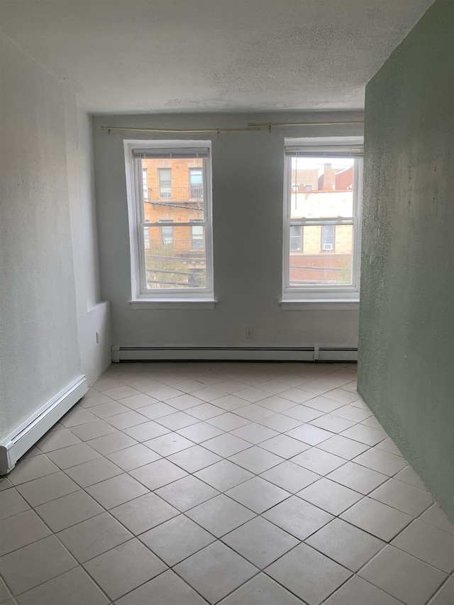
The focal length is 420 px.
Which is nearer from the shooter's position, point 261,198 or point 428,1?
point 428,1

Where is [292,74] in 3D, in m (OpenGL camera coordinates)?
(0.48, 1.66, -3.07)

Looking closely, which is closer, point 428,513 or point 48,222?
point 428,513

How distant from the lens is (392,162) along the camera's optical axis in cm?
266

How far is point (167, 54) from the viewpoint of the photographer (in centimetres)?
269

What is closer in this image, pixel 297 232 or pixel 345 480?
pixel 345 480

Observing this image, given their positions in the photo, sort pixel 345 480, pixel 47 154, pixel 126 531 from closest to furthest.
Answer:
pixel 126 531, pixel 345 480, pixel 47 154

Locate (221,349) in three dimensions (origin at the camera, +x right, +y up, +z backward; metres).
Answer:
(-0.06, -0.49, -4.45)

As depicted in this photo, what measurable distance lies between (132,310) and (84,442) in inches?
73.8

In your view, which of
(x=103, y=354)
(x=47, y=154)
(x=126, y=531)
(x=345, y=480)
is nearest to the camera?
(x=126, y=531)

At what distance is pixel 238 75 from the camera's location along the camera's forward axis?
10.1 ft

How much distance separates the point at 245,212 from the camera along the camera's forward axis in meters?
4.24

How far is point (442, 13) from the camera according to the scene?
6.57ft

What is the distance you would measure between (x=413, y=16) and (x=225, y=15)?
995 mm

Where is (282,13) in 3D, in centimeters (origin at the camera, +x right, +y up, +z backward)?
(29, 151, -222)

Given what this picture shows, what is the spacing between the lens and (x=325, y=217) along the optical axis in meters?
4.43

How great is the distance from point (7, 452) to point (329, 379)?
2.69 meters

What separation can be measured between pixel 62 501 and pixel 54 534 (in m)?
0.24

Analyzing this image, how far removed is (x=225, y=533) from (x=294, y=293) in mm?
2937

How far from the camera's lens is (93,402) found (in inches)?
134

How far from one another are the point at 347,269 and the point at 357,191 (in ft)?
2.64

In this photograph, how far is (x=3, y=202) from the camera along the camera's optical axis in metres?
2.39

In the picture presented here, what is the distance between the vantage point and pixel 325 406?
10.8ft
